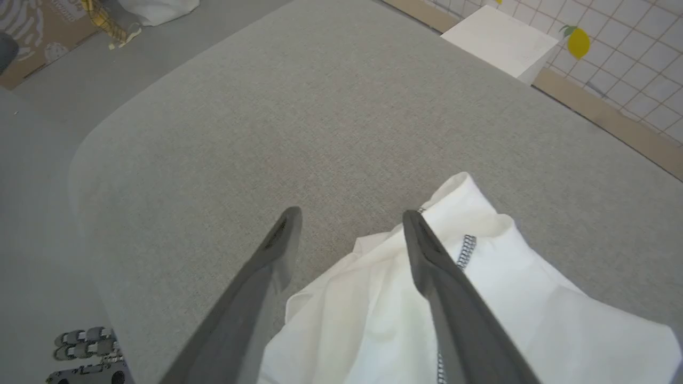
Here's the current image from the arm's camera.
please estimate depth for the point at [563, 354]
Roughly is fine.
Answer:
16 cm
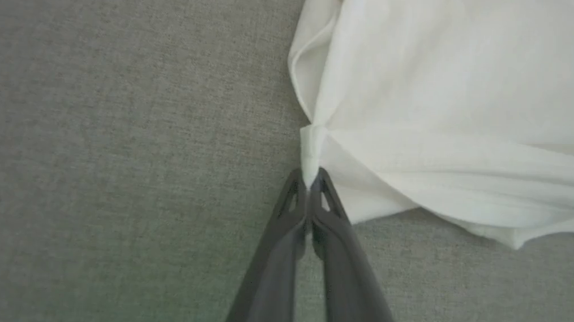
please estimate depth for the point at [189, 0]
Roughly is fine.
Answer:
15 cm
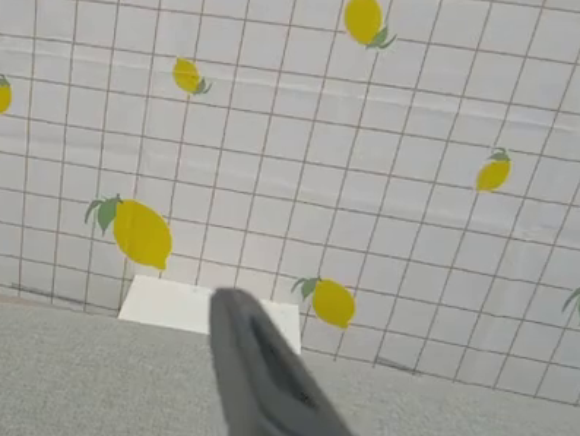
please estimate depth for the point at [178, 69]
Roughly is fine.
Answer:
88 cm
